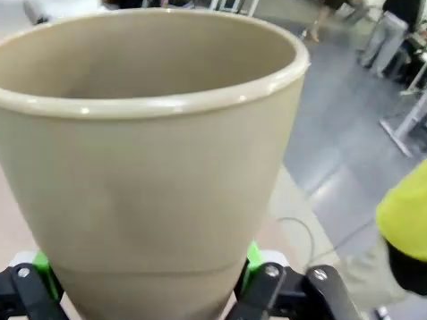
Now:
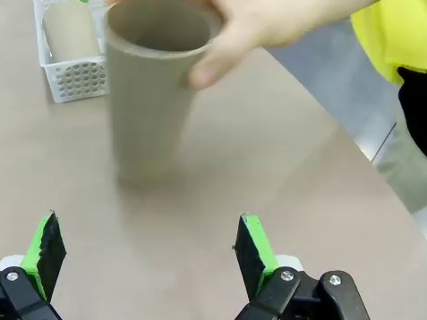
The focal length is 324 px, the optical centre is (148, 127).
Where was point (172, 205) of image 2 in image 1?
out of view
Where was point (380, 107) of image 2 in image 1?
[346, 156]
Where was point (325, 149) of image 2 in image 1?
hidden
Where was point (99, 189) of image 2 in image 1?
out of view
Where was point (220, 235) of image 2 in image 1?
out of view
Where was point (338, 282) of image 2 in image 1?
on the gripper
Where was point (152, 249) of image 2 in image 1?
out of view
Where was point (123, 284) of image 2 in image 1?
out of view
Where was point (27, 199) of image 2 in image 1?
out of view
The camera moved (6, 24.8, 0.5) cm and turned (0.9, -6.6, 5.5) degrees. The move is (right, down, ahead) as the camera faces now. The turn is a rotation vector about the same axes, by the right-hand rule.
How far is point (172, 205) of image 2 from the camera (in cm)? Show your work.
Same point in image 1: out of view, so can't triangulate
Depth by eye: about 34.4 cm
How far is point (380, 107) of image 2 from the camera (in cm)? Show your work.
Same point in image 1: (346, 156)
Lens distortion: too large to triangulate
Depth by eye: about 198.1 cm
